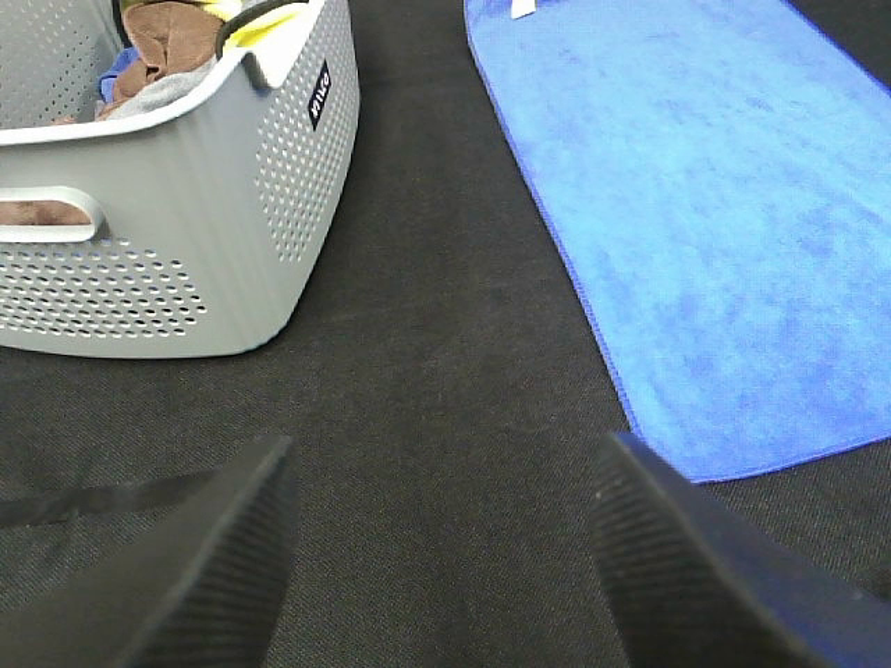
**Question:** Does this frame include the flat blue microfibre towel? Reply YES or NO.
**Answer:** YES

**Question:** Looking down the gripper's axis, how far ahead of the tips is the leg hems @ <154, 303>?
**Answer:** I don't see any leg hems in this image.

